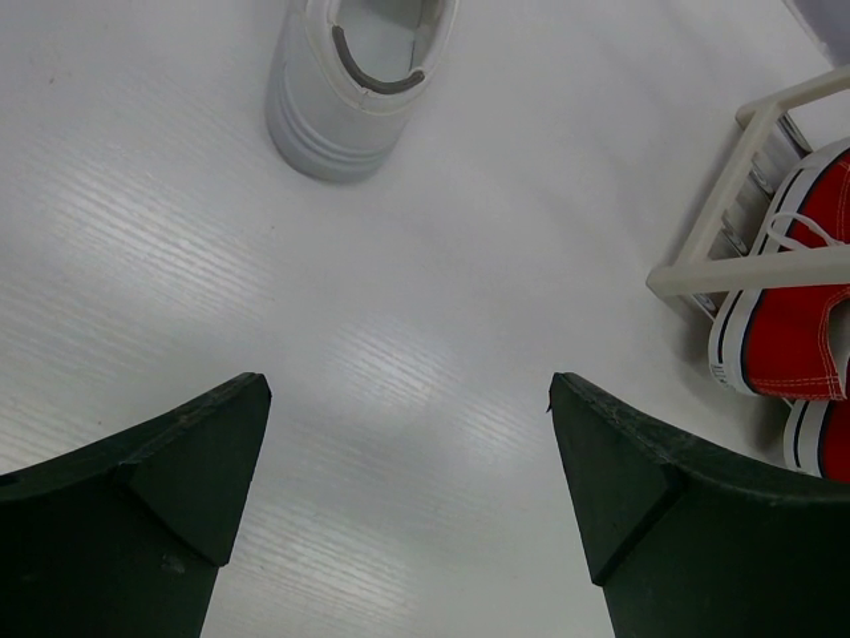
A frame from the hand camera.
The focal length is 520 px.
(1) If the red shoe located at 772,344 were pushed directly away from the white sneaker located at 343,109, would it move to the left or right in the image?
Solution: right
(2) Measuring the gap starting at the red shoe located at 772,344 and ending at the gripper, which direction would the ruler point, from the camera's view, left or right?
Solution: left
(3) If a second camera were placed far out along the first camera's view direction, facing back at it, which object would it see as closer, the white sneaker located at 343,109 or the red shoe located at 772,344?
Solution: the red shoe
